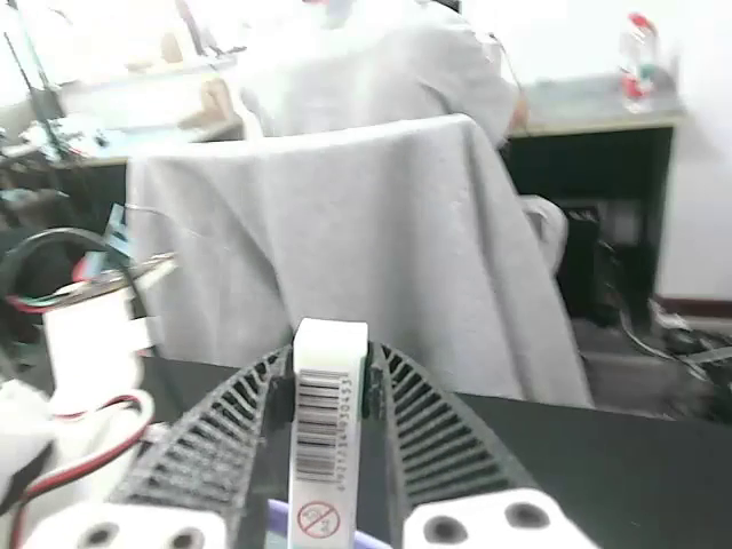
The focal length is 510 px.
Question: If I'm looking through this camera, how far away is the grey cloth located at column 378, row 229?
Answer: 71.3 cm

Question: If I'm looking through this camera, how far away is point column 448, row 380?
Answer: 72.6 cm

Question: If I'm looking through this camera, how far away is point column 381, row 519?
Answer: 42.9 cm

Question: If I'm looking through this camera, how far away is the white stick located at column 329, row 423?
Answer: 13.0 cm

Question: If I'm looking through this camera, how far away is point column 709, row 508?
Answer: 37.6 cm

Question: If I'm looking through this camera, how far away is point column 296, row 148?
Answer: 68.4 cm

